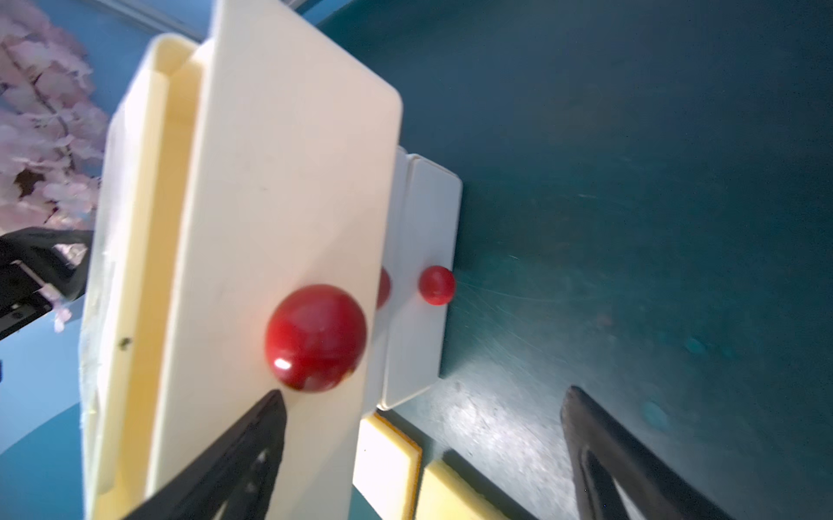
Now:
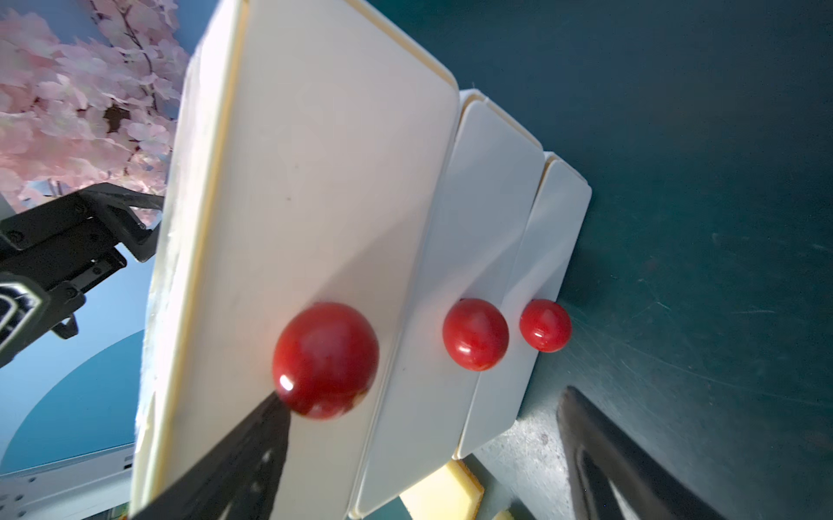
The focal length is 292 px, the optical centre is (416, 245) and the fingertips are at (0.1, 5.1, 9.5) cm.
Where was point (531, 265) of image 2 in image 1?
[418, 242]
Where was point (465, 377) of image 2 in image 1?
[376, 334]
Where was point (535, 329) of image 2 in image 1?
[428, 288]
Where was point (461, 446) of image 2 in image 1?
[386, 396]
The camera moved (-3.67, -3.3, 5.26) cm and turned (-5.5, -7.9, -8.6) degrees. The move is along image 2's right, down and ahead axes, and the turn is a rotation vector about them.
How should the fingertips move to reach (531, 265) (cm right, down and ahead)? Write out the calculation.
In image 1: (418, 242)
Lens distortion: small
Corrected for the turn = (418, 242) rotated by (5.5, 7.9, 8.6) degrees = (461, 217)
Parallax in x = 461 - 531 = -70 px
Pixels from centre = 461 - 416 = 45 px
Depth = (focal length * move right - pixels from centre * move ahead) / parallax = (292 * (-3.67) - 45 * 5.26) / (-70) = (-1071.64 - 236.7) / (-70) = -1308.34 / (-70) = 18.7 cm
Right of the camera = (x - centre x) * depth / focal length = (531 - 416) * 18.7 / 292 = 7.4 cm
Down from the camera = (y - centre y) * depth / focal length = (265 - 245) * 18.7 / 292 = 1.3 cm
Offset = (right, down, depth) - fingertips = (7.4, 1.3, 18.7) - (0.1, 5.1, 9.5) = (7.3, -3.8, 9.2) cm
Is that point where the fingertips would close? no
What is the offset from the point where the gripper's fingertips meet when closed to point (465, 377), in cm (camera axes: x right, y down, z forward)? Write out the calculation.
In image 1: (376, 334)
Lens distortion: small
Corrected for the turn = (376, 334) rotated by (5.5, 7.9, 8.6) degrees = (407, 300)
Parallax in y = 300 - 377 = -77 px
Pixels from centre = 300 - 245 = 55 px
Depth = (focal length * move down - pixels from centre * move ahead) / parallax = (292 * (-3.3) - 55 * 5.26) / (-77) = (-963.6 - 289.3) / (-77) = -1252.9 / (-77) = 16.3 cm
Right of the camera ≈ 2.7 cm
Down from the camera ≈ 6.8 cm
Offset = (right, down, depth) - fingertips = (2.7, 6.8, 16.3) - (0.1, 5.1, 9.5) = (2.6, 1.7, 6.8) cm
Is that point where the fingertips would close? no
